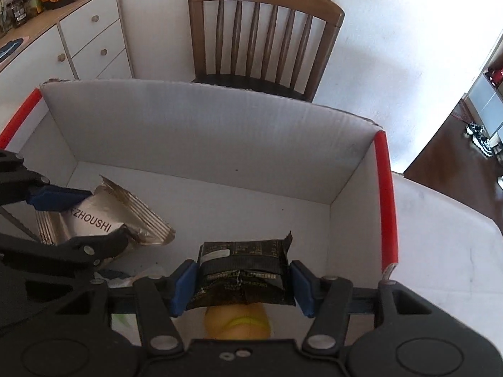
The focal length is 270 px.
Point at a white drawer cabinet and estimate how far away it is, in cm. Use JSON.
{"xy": [89, 38], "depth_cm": 59.9}
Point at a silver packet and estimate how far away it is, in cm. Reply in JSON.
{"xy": [92, 224], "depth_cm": 16.5}
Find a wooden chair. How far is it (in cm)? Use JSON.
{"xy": [268, 36], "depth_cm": 72.3}
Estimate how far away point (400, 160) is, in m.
1.094
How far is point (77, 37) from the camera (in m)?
0.545
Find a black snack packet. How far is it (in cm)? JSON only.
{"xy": [242, 263], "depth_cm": 13.5}
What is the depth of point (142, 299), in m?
0.076
